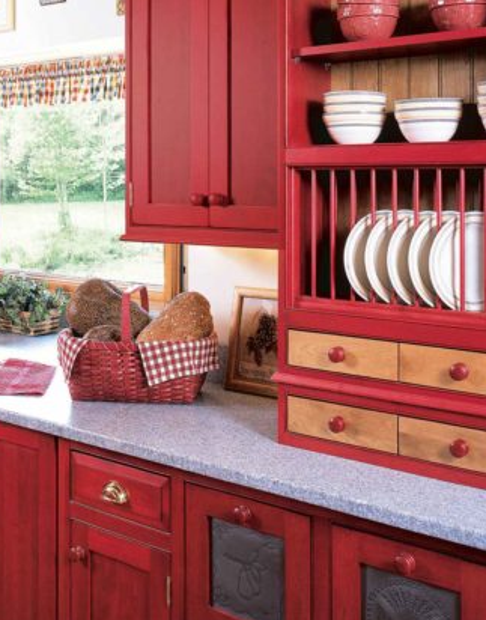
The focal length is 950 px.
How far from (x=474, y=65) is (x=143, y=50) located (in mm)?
956

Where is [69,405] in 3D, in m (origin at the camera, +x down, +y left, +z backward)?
(0.26, 0.47, -2.56)

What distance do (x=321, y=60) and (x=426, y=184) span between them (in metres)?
0.38

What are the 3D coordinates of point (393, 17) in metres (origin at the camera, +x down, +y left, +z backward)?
(-0.63, -0.32, -2.06)

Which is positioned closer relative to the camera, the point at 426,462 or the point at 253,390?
the point at 426,462

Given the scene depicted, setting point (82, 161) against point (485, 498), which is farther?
point (82, 161)

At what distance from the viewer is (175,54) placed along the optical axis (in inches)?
101

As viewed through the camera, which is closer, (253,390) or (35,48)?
(253,390)

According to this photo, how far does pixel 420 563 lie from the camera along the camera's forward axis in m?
1.77

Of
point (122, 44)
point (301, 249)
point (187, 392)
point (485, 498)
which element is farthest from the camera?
point (122, 44)

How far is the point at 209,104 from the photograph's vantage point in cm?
250

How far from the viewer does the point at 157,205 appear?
2.64 m

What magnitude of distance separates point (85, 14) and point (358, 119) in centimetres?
155

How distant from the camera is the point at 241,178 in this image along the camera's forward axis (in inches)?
96.7

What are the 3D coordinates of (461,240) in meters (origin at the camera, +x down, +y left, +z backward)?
(-0.14, -0.43, -1.88)

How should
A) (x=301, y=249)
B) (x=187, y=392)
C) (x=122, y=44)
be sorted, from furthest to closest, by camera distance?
(x=122, y=44)
(x=187, y=392)
(x=301, y=249)

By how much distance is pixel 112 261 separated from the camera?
3794 millimetres

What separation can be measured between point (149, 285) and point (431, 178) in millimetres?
1644

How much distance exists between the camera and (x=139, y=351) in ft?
8.33

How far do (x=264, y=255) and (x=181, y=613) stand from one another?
1101mm

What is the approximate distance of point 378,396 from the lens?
2001 millimetres

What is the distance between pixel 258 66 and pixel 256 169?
0.25 meters

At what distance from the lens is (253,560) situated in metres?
2.03
